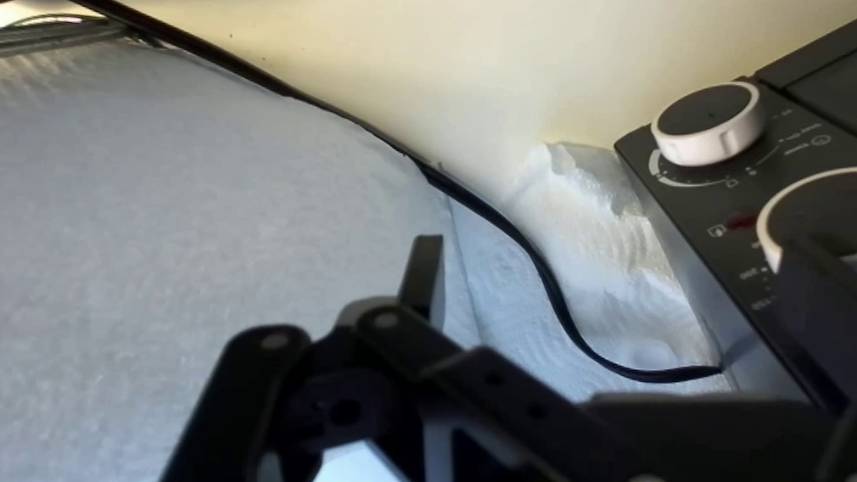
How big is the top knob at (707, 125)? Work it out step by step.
Actual size ≈ 3.9 cm
Opposite edges: (657, 143), (760, 108)
Size in the image = sqrt((760 - 657)^2 + (143 - 108)^2) = 109 px
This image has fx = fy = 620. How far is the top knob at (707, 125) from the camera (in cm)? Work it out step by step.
Distance from the camera = focal length * actual size / size in the image = 620 * 3.9 / 109 = 22.2 cm
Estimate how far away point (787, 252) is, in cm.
15.5
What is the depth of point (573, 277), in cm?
33.2
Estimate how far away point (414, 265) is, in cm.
13.8
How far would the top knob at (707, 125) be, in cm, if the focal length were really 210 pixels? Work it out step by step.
Distance from the camera = focal length * actual size / size in the image = 210 * 3.9 / 109 = 7.5 cm
